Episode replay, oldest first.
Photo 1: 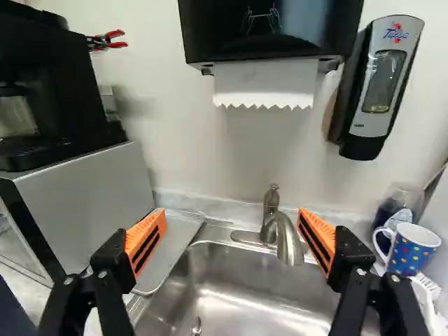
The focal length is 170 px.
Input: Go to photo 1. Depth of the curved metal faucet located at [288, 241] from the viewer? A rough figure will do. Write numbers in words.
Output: Thirty-three centimetres
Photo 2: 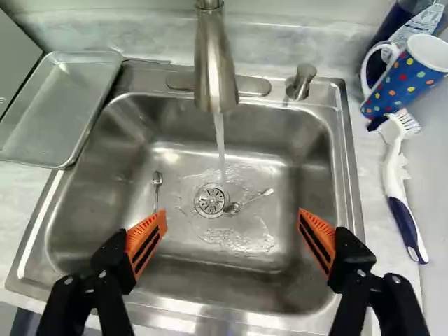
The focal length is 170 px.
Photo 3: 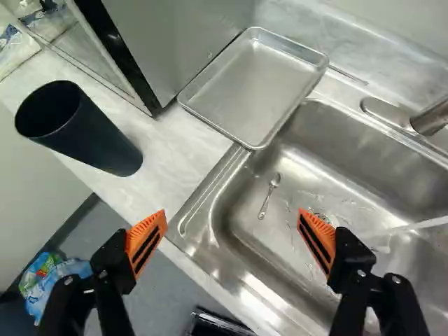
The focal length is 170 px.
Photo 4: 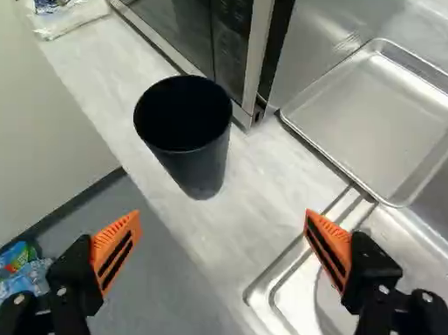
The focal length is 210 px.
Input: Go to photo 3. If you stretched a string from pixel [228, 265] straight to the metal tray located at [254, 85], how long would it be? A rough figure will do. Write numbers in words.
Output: Forty-one centimetres
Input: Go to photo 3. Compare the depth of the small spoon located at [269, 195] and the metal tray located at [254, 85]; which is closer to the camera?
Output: The metal tray
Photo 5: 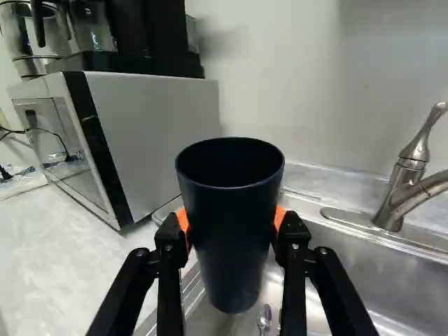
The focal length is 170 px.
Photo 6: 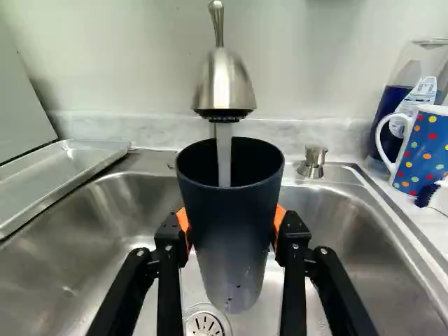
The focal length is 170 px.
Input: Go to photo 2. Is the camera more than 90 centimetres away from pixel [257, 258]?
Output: No
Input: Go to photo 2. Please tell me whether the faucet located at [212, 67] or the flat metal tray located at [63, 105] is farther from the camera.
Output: The flat metal tray
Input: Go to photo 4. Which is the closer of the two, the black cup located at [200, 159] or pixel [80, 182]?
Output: The black cup located at [200, 159]
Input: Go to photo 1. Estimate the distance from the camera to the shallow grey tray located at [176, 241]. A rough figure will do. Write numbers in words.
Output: Fifty-nine centimetres
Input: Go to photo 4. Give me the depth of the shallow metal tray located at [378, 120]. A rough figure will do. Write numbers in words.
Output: Thirty-eight centimetres
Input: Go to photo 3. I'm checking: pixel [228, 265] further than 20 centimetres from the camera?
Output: Yes
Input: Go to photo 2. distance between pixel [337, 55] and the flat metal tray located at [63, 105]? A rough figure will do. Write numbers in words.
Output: Sixty-eight centimetres
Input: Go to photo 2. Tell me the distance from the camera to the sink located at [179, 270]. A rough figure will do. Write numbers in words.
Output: Forty-two centimetres
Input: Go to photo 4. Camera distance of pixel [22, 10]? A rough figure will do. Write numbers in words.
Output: Forty-seven centimetres
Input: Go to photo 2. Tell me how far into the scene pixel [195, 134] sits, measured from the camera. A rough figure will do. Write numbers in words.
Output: Fifty-two centimetres
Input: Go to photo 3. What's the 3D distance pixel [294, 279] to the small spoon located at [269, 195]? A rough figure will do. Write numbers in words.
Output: Twenty-four centimetres
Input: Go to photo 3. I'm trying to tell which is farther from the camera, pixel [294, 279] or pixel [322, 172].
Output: Pixel [322, 172]
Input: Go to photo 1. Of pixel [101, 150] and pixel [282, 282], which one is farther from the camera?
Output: Pixel [282, 282]
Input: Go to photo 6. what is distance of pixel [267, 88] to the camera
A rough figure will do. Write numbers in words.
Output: Thirty-nine centimetres
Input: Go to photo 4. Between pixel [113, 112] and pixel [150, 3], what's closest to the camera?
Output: Pixel [150, 3]
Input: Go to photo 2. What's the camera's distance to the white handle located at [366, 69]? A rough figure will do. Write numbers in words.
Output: Thirty-three centimetres
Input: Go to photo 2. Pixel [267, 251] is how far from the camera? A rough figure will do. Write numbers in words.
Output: Forty-eight centimetres
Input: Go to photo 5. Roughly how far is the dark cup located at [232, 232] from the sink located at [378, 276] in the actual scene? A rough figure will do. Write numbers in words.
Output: Forty-seven centimetres
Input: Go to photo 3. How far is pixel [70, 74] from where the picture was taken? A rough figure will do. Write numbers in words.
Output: Forty-four centimetres
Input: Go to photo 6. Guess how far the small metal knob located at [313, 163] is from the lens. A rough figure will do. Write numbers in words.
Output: Thirty-four centimetres
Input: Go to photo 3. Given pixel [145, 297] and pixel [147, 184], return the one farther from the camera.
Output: Pixel [145, 297]
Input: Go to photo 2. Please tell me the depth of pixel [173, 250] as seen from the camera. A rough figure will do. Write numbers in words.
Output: Forty-nine centimetres
